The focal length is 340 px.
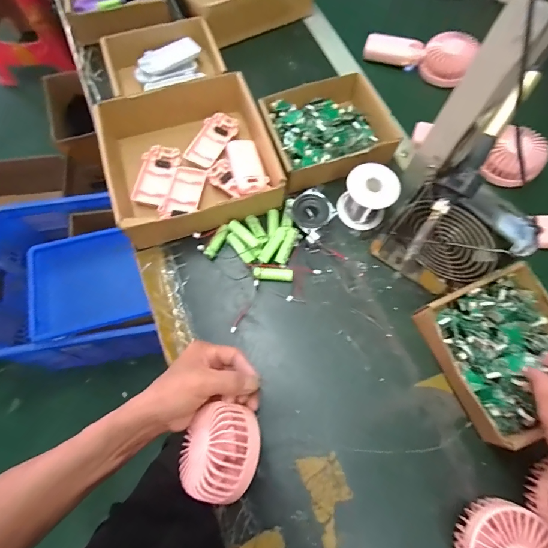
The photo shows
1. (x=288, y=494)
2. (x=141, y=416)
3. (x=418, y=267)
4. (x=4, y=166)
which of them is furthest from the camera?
(x=4, y=166)

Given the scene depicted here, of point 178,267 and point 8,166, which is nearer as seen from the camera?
point 178,267

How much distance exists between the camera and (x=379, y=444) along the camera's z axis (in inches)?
15.45

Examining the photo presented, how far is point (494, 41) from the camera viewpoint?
1.054 ft

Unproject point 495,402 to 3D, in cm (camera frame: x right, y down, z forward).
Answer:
(23.4, 13.6, 36.3)

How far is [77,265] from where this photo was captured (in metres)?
0.83

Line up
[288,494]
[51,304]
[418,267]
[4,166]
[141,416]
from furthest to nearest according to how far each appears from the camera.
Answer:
[4,166]
[51,304]
[418,267]
[288,494]
[141,416]

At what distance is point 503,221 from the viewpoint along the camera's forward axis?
1.145 ft

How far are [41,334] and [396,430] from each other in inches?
29.93

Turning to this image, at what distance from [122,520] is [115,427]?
0.673 ft

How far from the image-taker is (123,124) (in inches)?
19.76

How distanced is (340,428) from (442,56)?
1.949 feet

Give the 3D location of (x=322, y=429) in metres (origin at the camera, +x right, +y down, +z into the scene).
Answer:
(0.055, 0.178, 0.392)

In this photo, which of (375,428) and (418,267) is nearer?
(375,428)

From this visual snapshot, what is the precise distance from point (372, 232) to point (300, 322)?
0.16 metres

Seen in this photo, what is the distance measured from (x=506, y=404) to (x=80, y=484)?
17.05 inches

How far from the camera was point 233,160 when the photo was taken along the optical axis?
490 mm

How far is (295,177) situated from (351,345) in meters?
0.23

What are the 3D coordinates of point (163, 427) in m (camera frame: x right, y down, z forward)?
(-0.110, 0.153, 0.343)

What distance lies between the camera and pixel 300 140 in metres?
0.50

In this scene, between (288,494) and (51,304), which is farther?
(51,304)

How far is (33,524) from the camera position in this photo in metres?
0.31

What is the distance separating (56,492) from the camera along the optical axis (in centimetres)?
31.3
